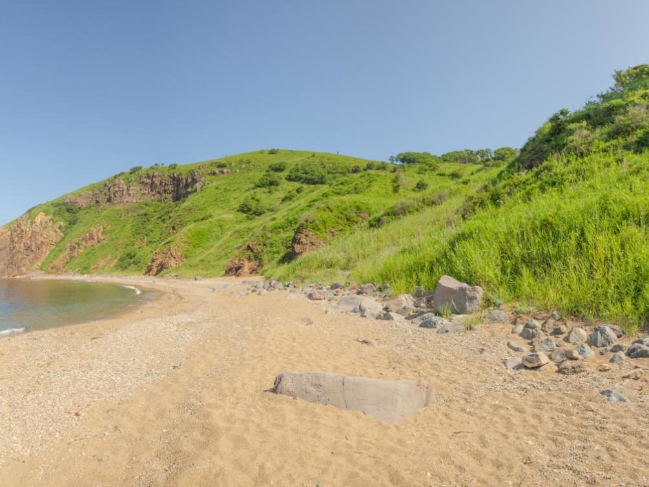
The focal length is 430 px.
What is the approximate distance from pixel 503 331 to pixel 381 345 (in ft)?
7.84

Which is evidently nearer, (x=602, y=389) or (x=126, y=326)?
(x=602, y=389)

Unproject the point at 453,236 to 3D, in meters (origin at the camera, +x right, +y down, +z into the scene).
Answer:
(4.38, -0.25, 14.81)

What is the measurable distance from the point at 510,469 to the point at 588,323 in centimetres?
523

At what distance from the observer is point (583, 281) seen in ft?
29.7

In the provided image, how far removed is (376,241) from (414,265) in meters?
8.89

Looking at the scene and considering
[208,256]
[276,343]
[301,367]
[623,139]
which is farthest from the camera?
[208,256]

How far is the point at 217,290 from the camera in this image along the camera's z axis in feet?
95.7

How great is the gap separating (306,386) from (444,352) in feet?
9.64

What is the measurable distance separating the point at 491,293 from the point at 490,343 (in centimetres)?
316

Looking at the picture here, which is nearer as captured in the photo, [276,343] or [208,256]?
[276,343]

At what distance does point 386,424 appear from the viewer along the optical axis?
16.7ft

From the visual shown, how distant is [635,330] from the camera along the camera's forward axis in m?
7.10

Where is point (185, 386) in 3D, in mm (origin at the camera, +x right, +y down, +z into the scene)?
(-2324, 2383, 7048)

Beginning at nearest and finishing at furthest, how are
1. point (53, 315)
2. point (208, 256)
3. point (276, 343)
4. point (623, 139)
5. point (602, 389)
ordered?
point (602, 389) < point (276, 343) < point (623, 139) < point (53, 315) < point (208, 256)

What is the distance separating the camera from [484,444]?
4.34 meters

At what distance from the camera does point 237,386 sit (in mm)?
6779

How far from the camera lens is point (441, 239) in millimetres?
15527

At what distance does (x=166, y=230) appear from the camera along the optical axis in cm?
7661

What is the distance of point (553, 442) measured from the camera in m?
4.17

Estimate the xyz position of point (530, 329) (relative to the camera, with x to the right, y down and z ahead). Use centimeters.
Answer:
(377, 158, 800)

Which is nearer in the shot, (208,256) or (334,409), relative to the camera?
(334,409)

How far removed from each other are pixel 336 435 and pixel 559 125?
2154 centimetres
